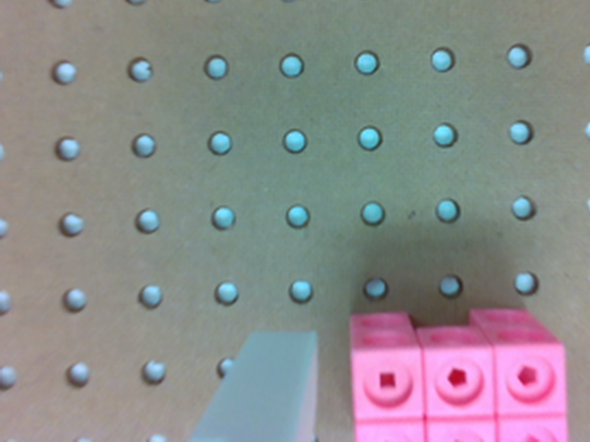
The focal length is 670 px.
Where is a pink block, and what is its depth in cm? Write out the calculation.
Pixel: (457, 353)
Endpoints: (425, 371), (492, 371)
Apparent size = 492 - 425 = 67 px
Actual size: about 1.8 cm
Depth = focal length * actual size / apparent size = 670 * 1.8 / 67 = 18.0 cm
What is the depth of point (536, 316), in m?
0.225
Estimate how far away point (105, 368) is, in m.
0.226
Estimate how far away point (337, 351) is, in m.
0.226
